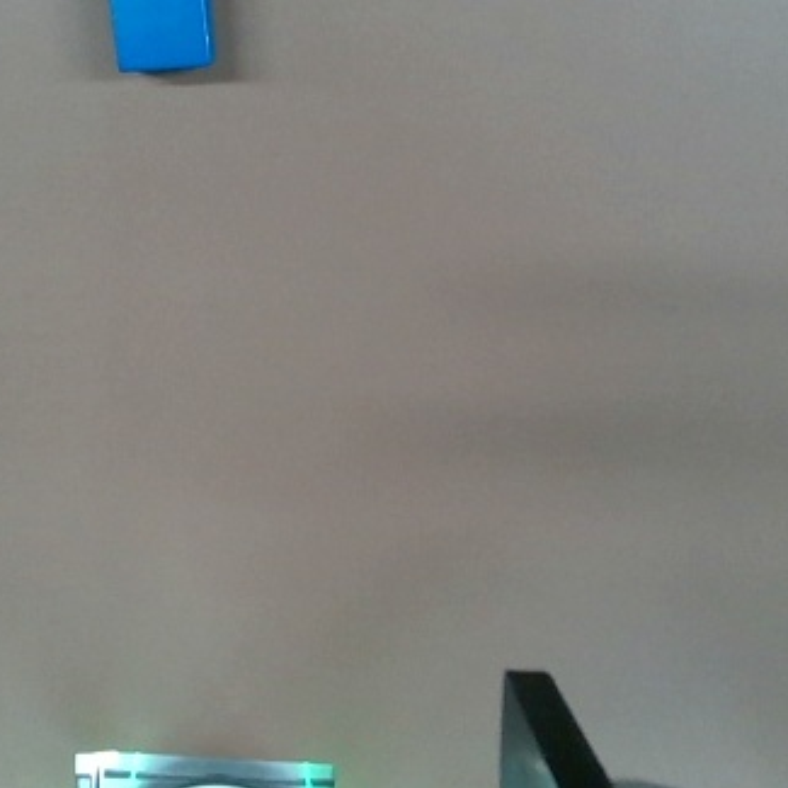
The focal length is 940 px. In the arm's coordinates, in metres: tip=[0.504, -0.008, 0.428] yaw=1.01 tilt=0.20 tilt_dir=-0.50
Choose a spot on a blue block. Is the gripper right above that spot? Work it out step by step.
Blue block: pixel (161, 8)
Where the gripper would land: (265, 231)
Gap right in the picture ~ -0.051 m
Gap up in the picture ~ 0.128 m
Picture right, in the arm's axes = (cos(yaw), sin(yaw)) = (cos(1.01), sin(1.01)) = (0.532, 0.847)
Picture up, in the arm's axes = (-sin(yaw), cos(yaw)) = (-0.847, 0.532)
Move = gap right * picture right + gap up * picture up = -0.051 * (0.532, 0.847) + 0.128 * (-0.847, 0.532) = (-0.136, 0.025) m
New position = tip + move = (0.504, -0.008) + (-0.136, 0.025) = (0.368, 0.017) m
Length of the move = sqrt((-0.136)**2 + 0.025**2) = 0.138 m
Lined up (within 0.02 m)? 0.138 >= 0.02, so no
